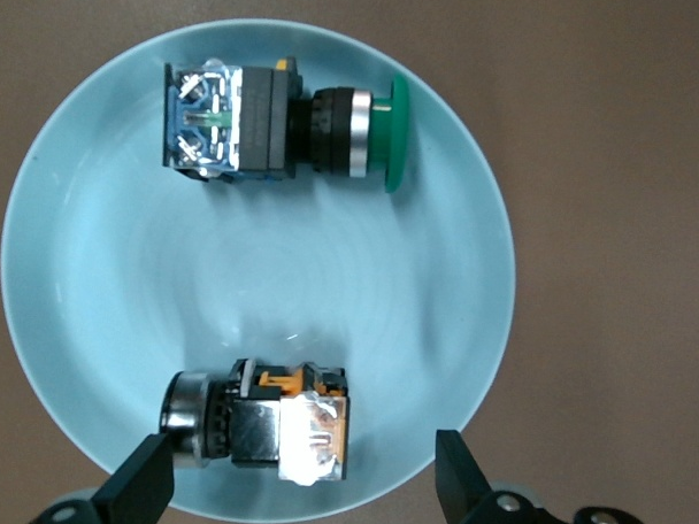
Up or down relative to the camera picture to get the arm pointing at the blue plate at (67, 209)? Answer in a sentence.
In image space, the end effector points at the blue plate at (67, 209) after moving up.

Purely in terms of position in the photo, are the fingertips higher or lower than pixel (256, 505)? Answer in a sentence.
The fingertips are higher in the photo.

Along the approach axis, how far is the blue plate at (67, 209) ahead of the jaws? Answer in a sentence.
Only counting the approach direction, the blue plate at (67, 209) is forward of the fingertip plane by 12 mm.

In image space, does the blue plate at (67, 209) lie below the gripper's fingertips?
No.

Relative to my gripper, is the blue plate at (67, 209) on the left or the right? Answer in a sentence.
Aligning the TCP with the blue plate at (67, 209) requires a shift to the left.

